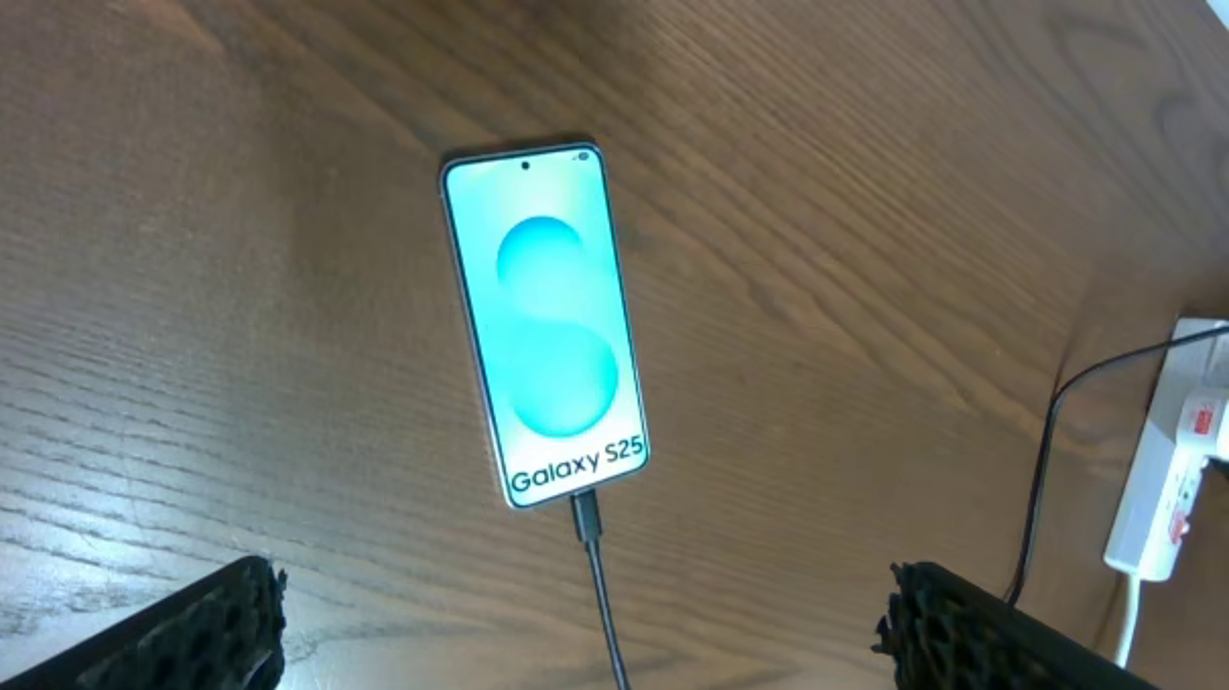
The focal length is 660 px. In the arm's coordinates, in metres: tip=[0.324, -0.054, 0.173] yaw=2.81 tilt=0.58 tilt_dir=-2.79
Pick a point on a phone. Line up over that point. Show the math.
Phone: at (531, 230)
Where the gripper would land: (368, 407)
Offset right in the picture ≈ 0.064 m
Offset up in the picture ≈ 0.071 m
Picture right, in the arm's axes = (cos(yaw), sin(yaw)) = (cos(2.81), sin(2.81)) = (-0.946, 0.326)
Picture up, in the arm's axes = (-sin(yaw), cos(yaw)) = (-0.326, -0.946)
Move = offset right × picture right + offset up × picture up = 0.064 × (-0.946, 0.326) + 0.071 × (-0.326, -0.946) = (-0.084, -0.046) m
Target = tip + move = (0.324, -0.054) + (-0.084, -0.046) = (0.240, -0.100) m
Distance to move = √((-0.084)² + (-0.046)²) = 0.096 m
Lined up to begin with (within 0.02 m)? 0.096 ≥ 0.02, so no
